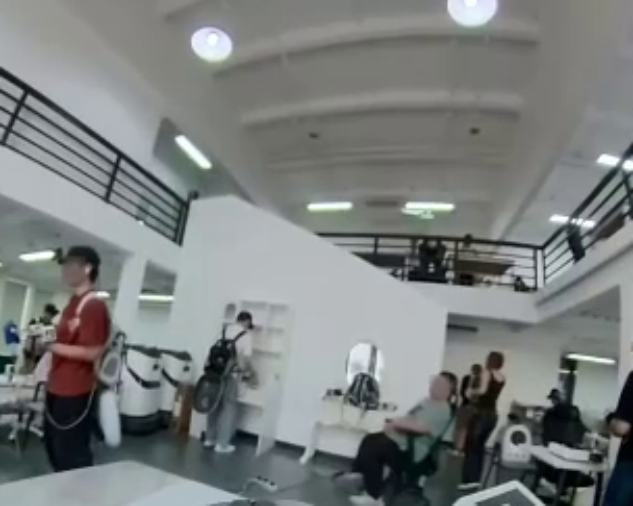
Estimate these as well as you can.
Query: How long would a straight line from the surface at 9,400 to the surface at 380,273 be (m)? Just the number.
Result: 4.10
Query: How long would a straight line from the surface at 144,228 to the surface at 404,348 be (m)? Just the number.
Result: 3.84
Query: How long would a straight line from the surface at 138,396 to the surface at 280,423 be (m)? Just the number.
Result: 1.81
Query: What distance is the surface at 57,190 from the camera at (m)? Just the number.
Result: 2.86
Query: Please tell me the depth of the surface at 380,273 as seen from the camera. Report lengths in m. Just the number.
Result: 4.04
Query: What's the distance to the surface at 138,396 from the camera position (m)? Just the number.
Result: 2.81
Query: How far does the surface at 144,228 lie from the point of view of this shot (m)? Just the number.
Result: 4.17
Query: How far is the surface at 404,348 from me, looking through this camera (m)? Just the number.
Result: 3.65
